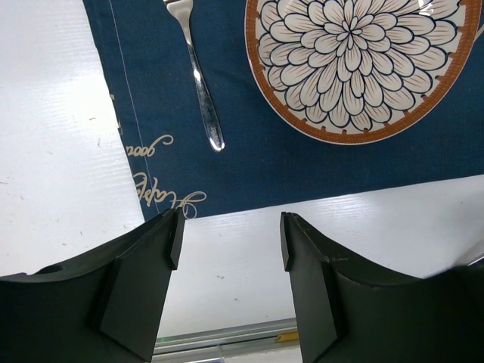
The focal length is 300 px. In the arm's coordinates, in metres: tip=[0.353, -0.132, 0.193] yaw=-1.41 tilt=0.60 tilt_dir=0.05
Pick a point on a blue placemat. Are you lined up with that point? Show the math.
Blue placemat: at (269, 164)
Where the gripper would land if lowered straight down: (224, 152)
Gap right in the image ≈ 0.048 m
Gap up in the image ≈ -0.014 m
Image right, in the arm's axes = (cos(yaw), sin(yaw)) = (cos(-1.41), sin(-1.41)) = (0.160, -0.987)
Image up, in the arm's axes = (-sin(yaw), cos(yaw)) = (0.987, 0.160)
Move = gap right * image right + gap up * image up = 0.048 * (0.160, -0.987) + (-0.014) * (0.987, 0.160) = (-0.006, -0.050) m
New position = tip + move = (0.353, -0.132) + (-0.006, -0.050) = (0.347, -0.182) m
Length of the move = sqrt((-0.006)^2 + (-0.050)^2) = 0.050 m
Lined up (within 0.02 m)? 0.050 >= 0.02, so no
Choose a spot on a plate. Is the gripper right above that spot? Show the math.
Plate: at (352, 71)
Where the gripper would land if lowered straight down: (224, 152)
Gap right in the image ≈ 0.127 m
Gap up in the image ≈ 0.083 m
Image right, in the arm's axes = (cos(yaw), sin(yaw)) = (cos(-1.41), sin(-1.41)) = (0.160, -0.987)
Image up, in the arm's axes = (-sin(yaw), cos(yaw)) = (0.987, 0.160)
Move = gap right * image right + gap up * image up = 0.127 * (0.160, -0.987) + 0.083 * (0.987, 0.160) = (0.102, -0.112) m
New position = tip + move = (0.353, -0.132) + (0.102, -0.112) = (0.455, -0.244) m
Length of the move = sqrt(0.102^2 + (-0.112)^2) = 0.151 m
Lined up (within 0.02 m)? 0.151 >= 0.02, so no
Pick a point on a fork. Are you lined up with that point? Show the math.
Fork: at (182, 13)
Where the gripper would land if lowered straight down: (224, 152)
Gap right in the image ≈ -0.037 m
Gap up in the image ≈ 0.132 m
Image right, in the arm's axes = (cos(yaw), sin(yaw)) = (cos(-1.41), sin(-1.41)) = (0.160, -0.987)
Image up, in the arm's axes = (-sin(yaw), cos(yaw)) = (0.987, 0.160)
Move = gap right * image right + gap up * image up = -0.037 * (0.160, -0.987) + 0.132 * (0.987, 0.160) = (0.124, 0.058) m
New position = tip + move = (0.353, -0.132) + (0.124, 0.058) = (0.477, -0.074) m
Length of the move = sqrt(0.124^2 + 0.058^2) = 0.137 m
Lined up (within 0.02 m)? 0.137 >= 0.02, so no
